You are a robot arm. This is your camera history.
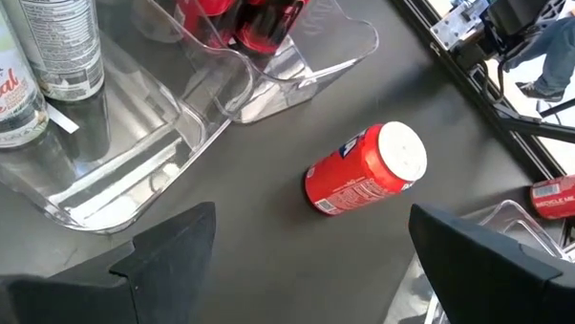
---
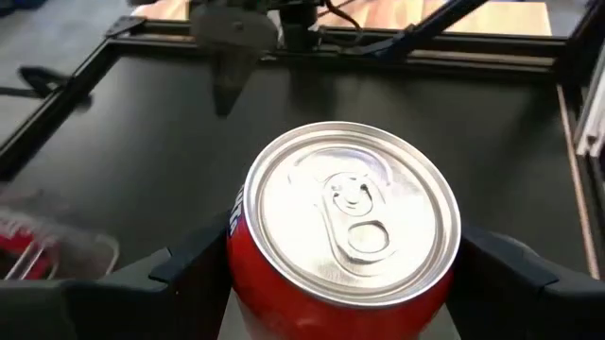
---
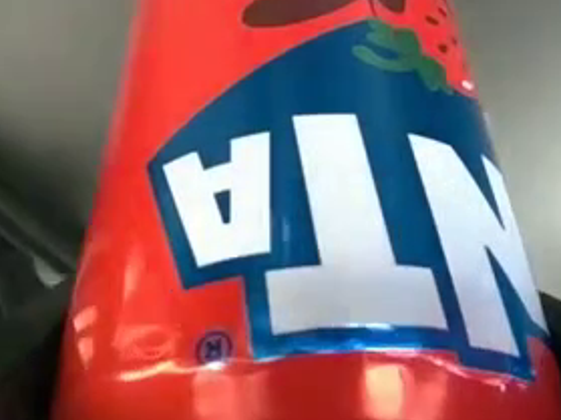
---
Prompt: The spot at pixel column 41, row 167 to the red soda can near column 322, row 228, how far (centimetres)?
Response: roughly 19.9 cm

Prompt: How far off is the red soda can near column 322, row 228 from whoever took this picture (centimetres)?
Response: roughly 6.7 cm

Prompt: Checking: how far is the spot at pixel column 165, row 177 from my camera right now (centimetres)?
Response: roughly 7.4 cm

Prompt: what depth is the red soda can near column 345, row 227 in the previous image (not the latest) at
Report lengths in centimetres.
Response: roughly 7.7 cm

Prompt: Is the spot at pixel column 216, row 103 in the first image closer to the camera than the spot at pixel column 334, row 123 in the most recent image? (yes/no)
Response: no

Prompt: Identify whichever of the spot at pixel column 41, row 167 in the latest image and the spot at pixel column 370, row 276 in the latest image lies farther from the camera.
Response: the spot at pixel column 41, row 167 in the latest image

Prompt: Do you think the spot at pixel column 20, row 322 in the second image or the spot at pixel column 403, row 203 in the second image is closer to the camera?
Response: the spot at pixel column 20, row 322 in the second image

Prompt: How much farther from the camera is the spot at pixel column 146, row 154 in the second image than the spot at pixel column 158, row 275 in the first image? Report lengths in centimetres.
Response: 36.6 cm

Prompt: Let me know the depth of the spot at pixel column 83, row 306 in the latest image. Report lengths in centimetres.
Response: roughly 7.3 cm

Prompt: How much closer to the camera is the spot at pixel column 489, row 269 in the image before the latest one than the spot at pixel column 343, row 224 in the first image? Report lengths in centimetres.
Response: 29.3 cm

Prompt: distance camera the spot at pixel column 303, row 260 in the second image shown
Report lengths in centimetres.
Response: roughly 7.1 cm

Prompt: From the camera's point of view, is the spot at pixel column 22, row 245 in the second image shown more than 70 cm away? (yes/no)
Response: no

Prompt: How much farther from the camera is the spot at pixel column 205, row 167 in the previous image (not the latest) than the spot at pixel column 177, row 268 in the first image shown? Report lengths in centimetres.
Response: 33.0 cm

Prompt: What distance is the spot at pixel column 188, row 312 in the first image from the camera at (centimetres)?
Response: roughly 8.6 cm

